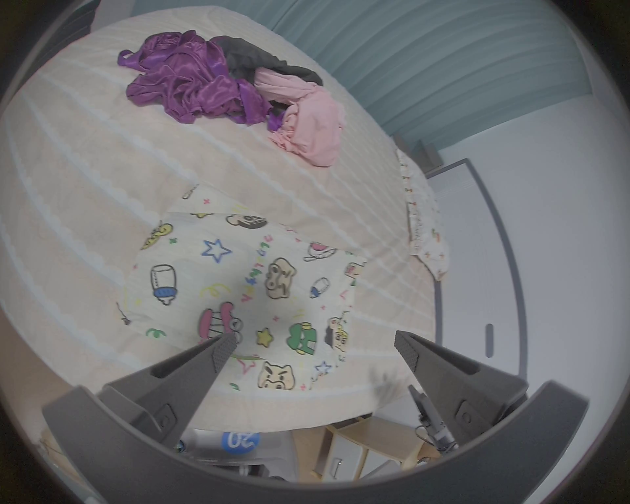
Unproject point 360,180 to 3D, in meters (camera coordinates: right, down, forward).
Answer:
(0.140, -0.215, 0.484)

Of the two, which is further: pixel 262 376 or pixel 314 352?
pixel 314 352

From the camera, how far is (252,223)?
0.610 feet

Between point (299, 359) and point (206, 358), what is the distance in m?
0.182

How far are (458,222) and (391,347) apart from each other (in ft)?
3.007

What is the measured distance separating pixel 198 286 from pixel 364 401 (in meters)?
0.406

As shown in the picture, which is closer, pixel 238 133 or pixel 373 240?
pixel 238 133

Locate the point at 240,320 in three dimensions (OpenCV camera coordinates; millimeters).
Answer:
(-76, 70, 159)

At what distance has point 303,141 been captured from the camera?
29.5cm

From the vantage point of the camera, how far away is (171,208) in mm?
157

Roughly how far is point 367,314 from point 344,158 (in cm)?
42.7

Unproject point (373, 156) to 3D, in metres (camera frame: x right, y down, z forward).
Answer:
(0.247, -0.397, 0.631)

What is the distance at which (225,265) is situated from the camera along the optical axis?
0.158 metres

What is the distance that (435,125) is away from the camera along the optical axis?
104.5cm

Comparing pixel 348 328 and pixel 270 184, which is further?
pixel 348 328

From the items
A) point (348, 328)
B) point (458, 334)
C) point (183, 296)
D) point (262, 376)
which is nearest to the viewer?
point (183, 296)

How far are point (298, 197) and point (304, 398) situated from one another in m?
0.343

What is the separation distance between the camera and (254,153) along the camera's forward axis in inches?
10.31

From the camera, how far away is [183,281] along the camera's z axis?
0.418 feet

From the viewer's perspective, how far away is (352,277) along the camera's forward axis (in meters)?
0.268

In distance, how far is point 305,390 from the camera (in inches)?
8.68

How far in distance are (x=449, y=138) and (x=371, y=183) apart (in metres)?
1.356

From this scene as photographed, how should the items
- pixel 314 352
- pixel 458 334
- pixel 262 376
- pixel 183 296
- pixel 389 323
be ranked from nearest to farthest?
pixel 183 296, pixel 262 376, pixel 314 352, pixel 389 323, pixel 458 334
